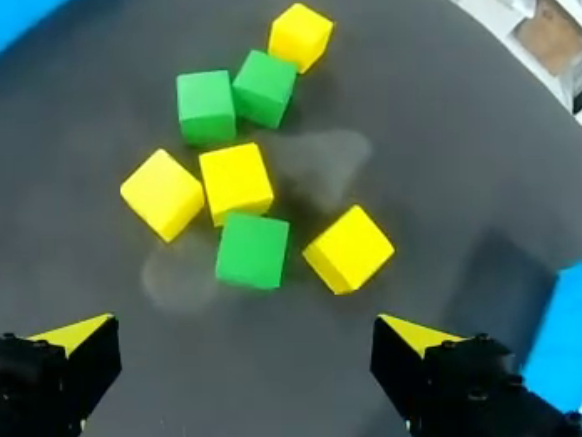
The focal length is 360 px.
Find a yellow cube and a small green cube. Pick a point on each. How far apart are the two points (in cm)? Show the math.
Yellow cube: pixel (164, 193), depth ≈ 16.2 cm
Small green cube: pixel (253, 246), depth ≈ 15.6 cm
Difference across the image ≈ 4.8 cm
Depth difference = 16.2 − 15.6 = 0.6 cm
Total distance = √(difference across the image² + depth difference²) = √(4.8² + 0.6²) = 4.8 cm
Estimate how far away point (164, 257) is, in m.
0.181
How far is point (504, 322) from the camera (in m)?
0.179
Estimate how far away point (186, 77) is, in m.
0.184
